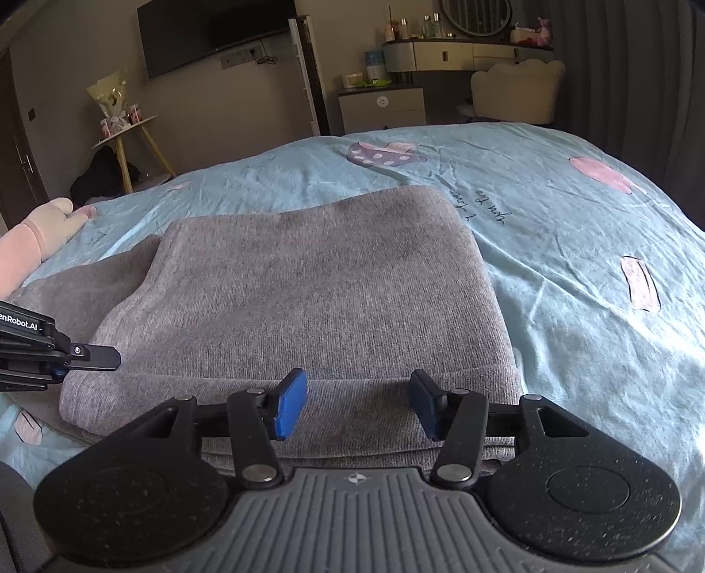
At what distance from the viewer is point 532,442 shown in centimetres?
6.0

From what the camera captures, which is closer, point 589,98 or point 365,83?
point 589,98

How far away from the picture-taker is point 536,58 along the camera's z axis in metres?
1.15

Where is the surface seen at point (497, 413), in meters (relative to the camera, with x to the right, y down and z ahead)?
(0.043, 0.037, 0.085)

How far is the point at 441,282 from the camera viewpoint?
0.588ft

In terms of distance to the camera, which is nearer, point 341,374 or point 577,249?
point 341,374

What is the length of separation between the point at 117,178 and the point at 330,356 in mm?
2242

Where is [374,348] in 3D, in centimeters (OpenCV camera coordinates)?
(1.0, 2.9, 15.1)

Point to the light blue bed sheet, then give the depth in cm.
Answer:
(572, 247), 26.4 cm

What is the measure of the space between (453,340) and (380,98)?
1.49 meters

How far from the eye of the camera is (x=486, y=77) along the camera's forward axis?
43.52 inches

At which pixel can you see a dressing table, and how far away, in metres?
[463,53], 1.189 metres

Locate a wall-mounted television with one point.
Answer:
[216, 30]

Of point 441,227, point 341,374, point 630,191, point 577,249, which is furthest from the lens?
point 630,191

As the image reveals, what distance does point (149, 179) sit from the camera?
69.88 inches

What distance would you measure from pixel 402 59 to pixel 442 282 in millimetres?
1533

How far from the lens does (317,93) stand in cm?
146.3

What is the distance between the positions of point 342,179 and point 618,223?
0.37m

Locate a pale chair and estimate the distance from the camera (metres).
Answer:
(515, 90), 1.078 metres

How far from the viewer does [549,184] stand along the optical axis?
365 millimetres

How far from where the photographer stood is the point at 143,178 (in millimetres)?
1782
